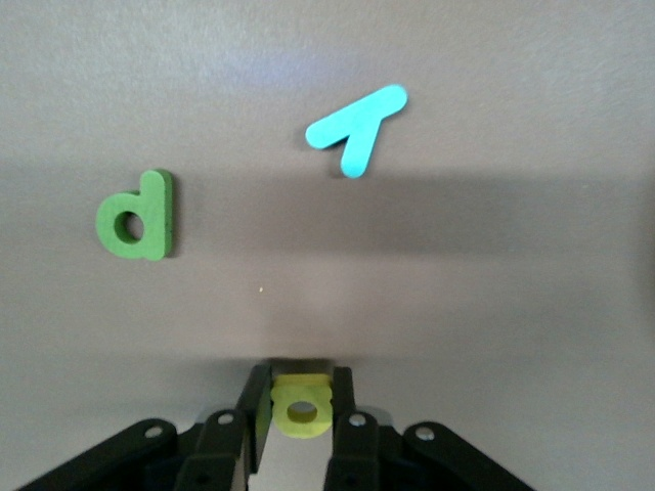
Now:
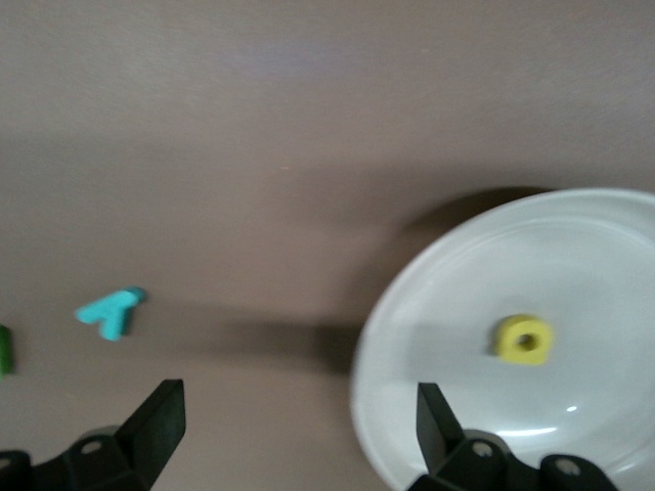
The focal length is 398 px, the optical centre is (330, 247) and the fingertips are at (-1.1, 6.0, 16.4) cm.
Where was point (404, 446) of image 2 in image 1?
out of view
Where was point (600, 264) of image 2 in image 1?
out of view
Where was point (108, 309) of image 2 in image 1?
[361, 120]
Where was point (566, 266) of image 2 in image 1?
out of view
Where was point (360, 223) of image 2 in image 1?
out of view
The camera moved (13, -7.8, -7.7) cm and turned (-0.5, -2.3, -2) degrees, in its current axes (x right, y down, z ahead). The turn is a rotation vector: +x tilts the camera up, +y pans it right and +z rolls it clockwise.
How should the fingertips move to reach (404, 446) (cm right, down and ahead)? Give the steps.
Match in image 1: out of view, so can't triangulate
Depth by eye ≈ 22.0 cm
Right of the camera ≈ 4.2 cm
Down from the camera ≈ 11.2 cm
Offset = (right, down, depth) − fingertips = (4.2, 11.2, 22.0) − (-1.1, 6.0, 16.4) = (5.3, 5.2, 5.6) cm
Would closing now pinch that exact spot? no
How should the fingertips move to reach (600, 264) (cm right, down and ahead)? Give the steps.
Match in image 1: out of view, so can't triangulate
Depth by eye ≈ 19.4 cm
Right of the camera ≈ 13.4 cm
Down from the camera ≈ 0.9 cm
Offset = (right, down, depth) − fingertips = (13.4, 0.9, 19.4) − (-1.1, 6.0, 16.4) = (14.5, -5.1, 3.0) cm
Would closing now pinch that exact spot? no
